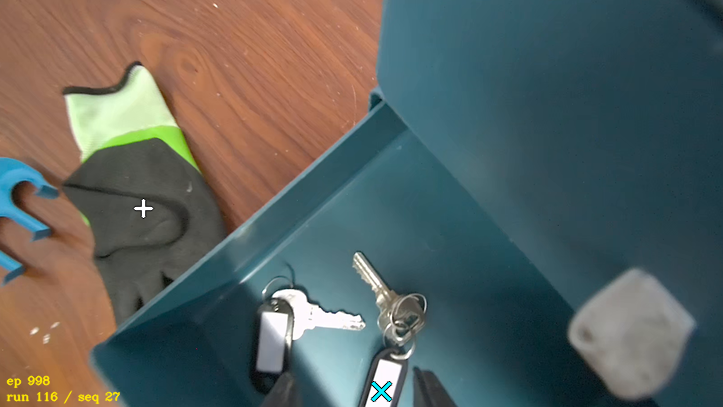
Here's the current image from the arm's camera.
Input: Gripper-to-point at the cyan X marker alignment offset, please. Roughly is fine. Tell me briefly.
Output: 1 inch right and 3 inches down, then it's aligned.
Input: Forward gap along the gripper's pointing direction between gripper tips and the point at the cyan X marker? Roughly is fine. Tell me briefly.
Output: 2 inches ahead.
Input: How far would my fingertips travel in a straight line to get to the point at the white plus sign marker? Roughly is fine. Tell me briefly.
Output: That's about 9 inches.
